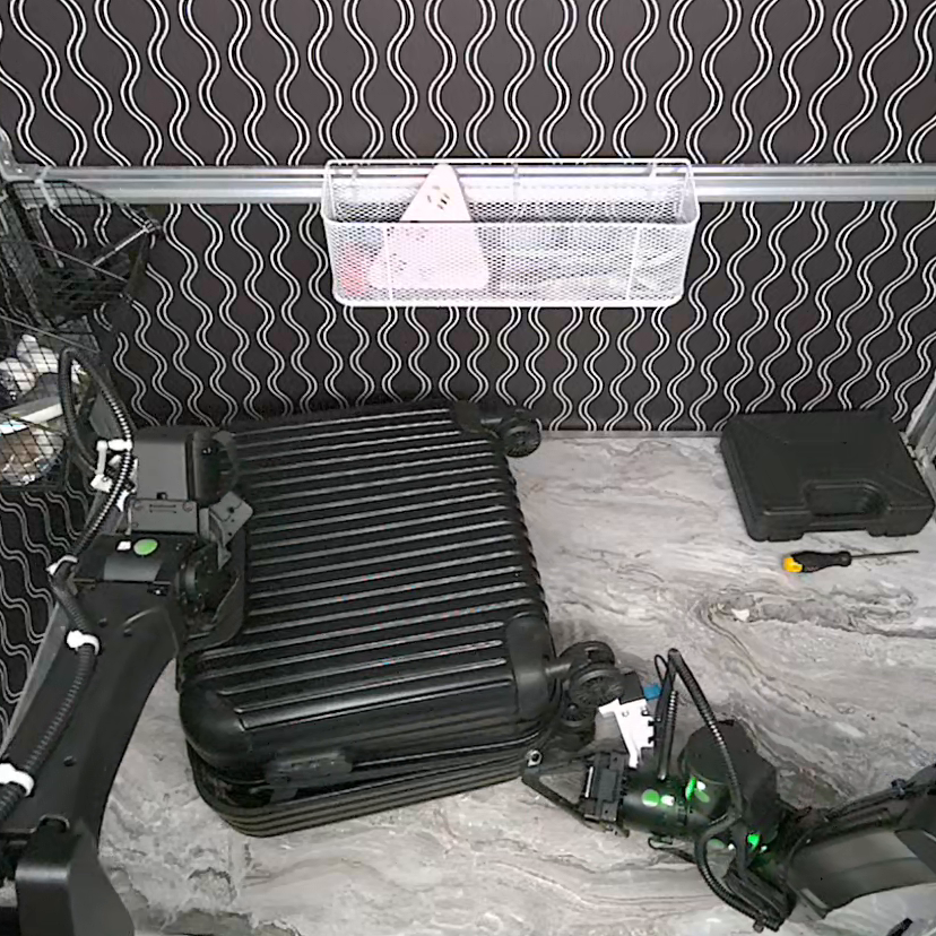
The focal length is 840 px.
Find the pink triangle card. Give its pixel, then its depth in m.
(436, 245), 0.875 m
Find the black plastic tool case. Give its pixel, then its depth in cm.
(843, 470), 109.8 cm
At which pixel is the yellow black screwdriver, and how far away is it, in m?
(800, 562), 1.062 m
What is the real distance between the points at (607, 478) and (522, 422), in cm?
22.9
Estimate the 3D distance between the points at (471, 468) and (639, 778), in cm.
35.9
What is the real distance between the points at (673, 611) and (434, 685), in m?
0.406
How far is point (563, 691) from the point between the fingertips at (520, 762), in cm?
9.2
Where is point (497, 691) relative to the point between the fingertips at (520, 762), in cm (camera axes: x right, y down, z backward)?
-2.3, -7.9, 5.4
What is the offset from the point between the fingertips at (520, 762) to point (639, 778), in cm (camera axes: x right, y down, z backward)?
10.3, -0.1, 5.5
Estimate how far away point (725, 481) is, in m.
1.175
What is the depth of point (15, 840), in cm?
42.3
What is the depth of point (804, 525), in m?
1.070
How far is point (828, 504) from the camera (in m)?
1.089
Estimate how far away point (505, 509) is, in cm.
87.3
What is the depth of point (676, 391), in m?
1.215
